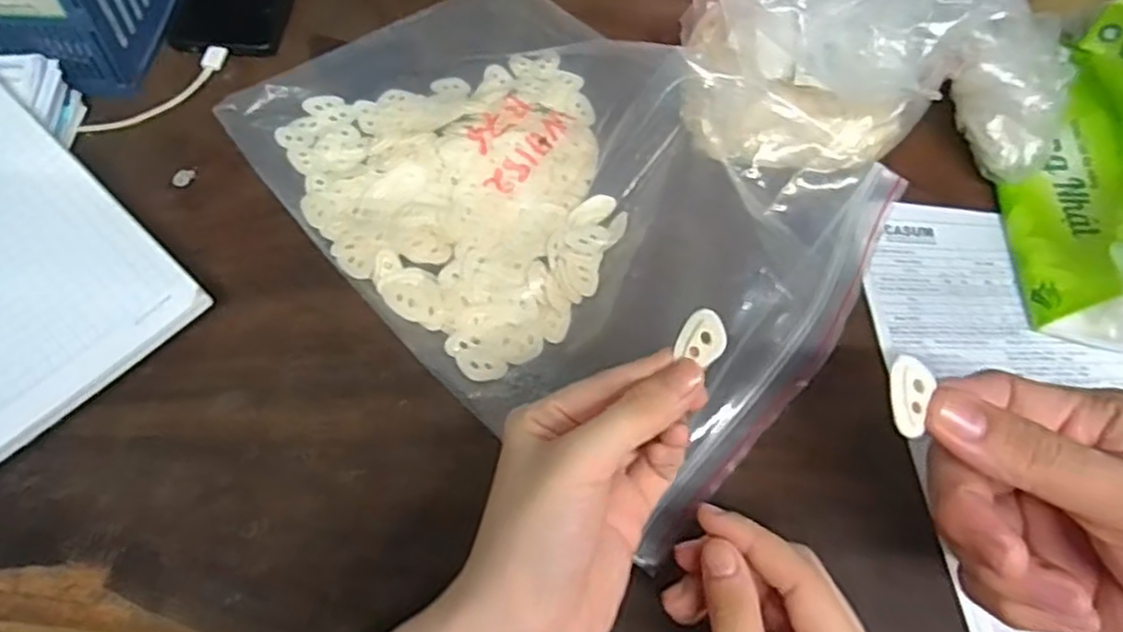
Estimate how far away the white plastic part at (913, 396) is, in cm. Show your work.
Opposite edges: (910, 355), (910, 439)
Actual size ~ 2.8 cm
Size in pixels = 439 - 355 = 84 px
Focal length ~ 730 px
Depth = focal length * actual size / size in pixels = 730 * 2.8 / 84 = 24.3 cm
